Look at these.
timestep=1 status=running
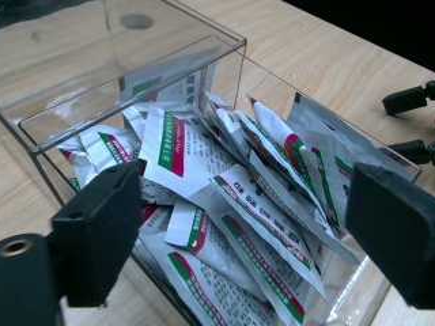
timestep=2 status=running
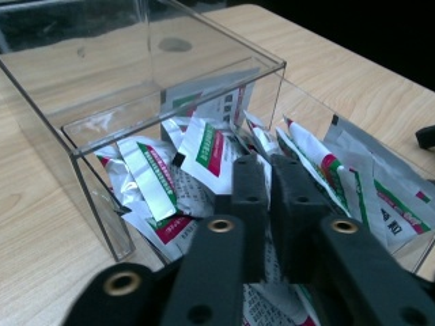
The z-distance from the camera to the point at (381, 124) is thirty-five centimetres.
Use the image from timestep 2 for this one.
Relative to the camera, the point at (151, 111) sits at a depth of eighteen centimetres.
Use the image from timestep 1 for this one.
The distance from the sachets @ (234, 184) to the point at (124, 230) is seven centimetres.
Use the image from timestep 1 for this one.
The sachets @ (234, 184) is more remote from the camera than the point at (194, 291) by three centimetres.
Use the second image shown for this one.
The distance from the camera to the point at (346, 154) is sixteen centimetres.
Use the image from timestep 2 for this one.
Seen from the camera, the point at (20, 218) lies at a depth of twenty-four centimetres.
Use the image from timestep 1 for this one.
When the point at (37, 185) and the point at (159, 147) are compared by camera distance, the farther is the point at (37, 185).
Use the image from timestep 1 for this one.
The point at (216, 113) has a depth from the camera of nineteen centimetres.
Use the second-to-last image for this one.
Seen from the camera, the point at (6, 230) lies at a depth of twenty-two centimetres.
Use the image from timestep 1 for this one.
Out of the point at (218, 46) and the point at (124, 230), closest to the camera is the point at (124, 230).
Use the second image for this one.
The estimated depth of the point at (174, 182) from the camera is fifteen centimetres.
